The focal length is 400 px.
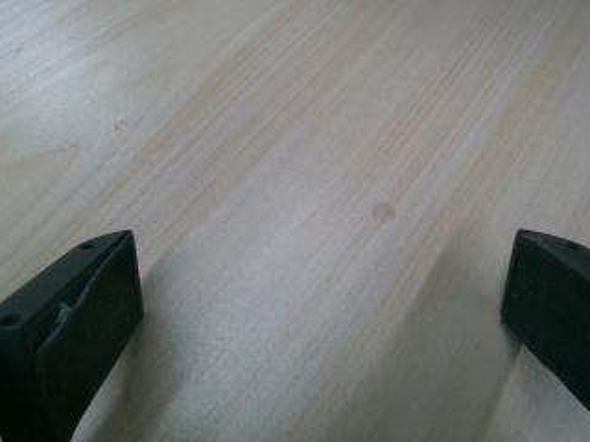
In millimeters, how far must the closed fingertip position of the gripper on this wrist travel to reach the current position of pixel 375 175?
30

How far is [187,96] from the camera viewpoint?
0.444 feet

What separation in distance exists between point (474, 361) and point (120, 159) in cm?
11.5

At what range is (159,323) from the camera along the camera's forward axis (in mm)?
101

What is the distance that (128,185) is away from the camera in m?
0.12

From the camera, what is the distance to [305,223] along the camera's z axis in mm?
115

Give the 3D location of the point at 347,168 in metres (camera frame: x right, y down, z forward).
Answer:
(0.016, -0.016, 0.124)

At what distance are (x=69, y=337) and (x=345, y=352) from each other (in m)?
0.06

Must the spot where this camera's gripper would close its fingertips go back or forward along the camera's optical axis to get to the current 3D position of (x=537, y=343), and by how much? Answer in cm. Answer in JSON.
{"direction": "back", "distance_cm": 3.2}

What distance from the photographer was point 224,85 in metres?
0.14

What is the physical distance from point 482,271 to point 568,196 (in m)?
0.04

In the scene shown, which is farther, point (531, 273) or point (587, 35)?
point (587, 35)

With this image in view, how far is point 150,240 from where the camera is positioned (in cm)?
11.1

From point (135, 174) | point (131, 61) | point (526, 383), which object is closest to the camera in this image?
point (526, 383)

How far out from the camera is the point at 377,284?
10.8 centimetres

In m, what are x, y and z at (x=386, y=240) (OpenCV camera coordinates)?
(0.026, 0.005, 0.114)

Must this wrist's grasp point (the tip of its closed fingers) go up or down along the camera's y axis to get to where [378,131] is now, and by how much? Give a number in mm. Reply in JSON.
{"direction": "up", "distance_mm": 37}

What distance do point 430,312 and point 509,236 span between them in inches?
1.35

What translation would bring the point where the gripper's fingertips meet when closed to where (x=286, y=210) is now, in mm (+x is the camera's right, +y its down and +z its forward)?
(-8, -10, 3)

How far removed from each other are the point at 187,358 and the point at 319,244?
0.05 meters

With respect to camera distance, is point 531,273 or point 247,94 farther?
point 247,94

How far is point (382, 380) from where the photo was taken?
0.10 metres

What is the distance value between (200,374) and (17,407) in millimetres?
45

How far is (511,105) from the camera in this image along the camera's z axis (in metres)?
0.14

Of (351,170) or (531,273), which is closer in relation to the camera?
(531,273)

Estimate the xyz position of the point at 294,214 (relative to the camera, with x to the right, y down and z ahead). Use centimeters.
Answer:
(0.0, -0.2, 11.6)

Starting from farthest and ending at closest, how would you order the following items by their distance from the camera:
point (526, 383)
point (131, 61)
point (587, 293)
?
point (131, 61) > point (526, 383) > point (587, 293)
